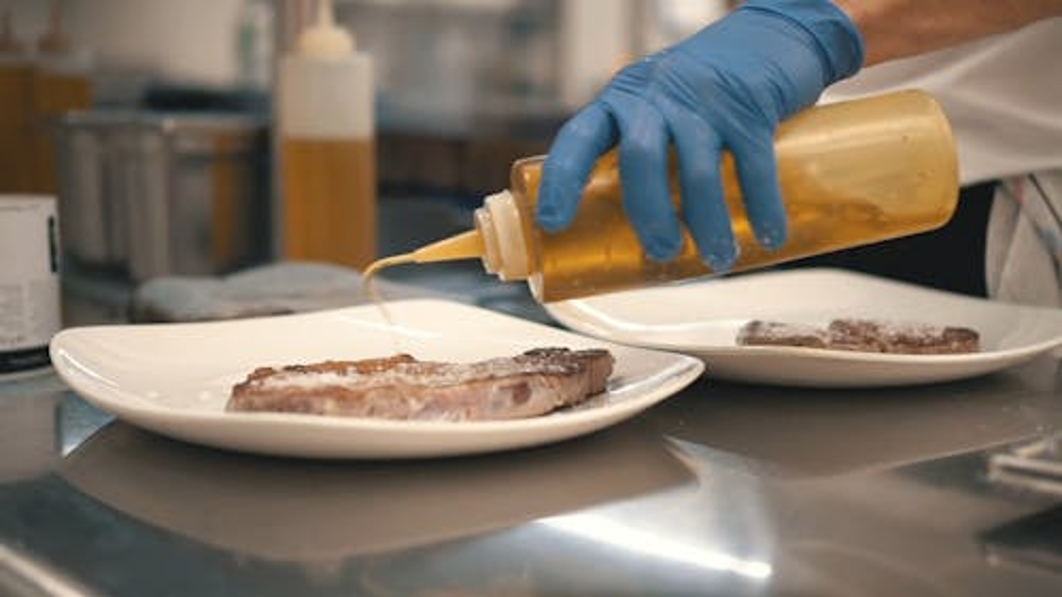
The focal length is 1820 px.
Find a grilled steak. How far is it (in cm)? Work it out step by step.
Pixel: (430, 387)
Edge pixels: (230, 400), (608, 374)
Size in pixels = √((608 - 230)² + (400 - 374)²) = 379 px
Physical size ≈ 15.9 cm
Distance from the camera = focal length × physical size / size in pixels = 1820 × 15.9 / 379 = 76.4 cm
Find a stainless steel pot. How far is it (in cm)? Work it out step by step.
Pixel: (164, 192)
Edge pixels: (60, 183), (268, 200)
Size in pixels = √((268 - 60)² + (200 - 183)²) = 209 px
Physical size ≈ 15.8 cm
Distance from the camera = focal length × physical size / size in pixels = 1820 × 15.8 / 209 = 137.6 cm
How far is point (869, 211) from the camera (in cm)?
81.9
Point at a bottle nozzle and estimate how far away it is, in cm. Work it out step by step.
Pixel: (451, 249)
Edge pixels: (413, 258), (481, 241)
Size in pixels = √((481 - 413)² + (258 - 241)²) = 70 px
Physical size ≈ 3.2 cm
Distance from the camera = focal length × physical size / size in pixels = 1820 × 3.2 / 70 = 83.2 cm
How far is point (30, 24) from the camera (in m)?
1.871
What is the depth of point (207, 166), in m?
1.419
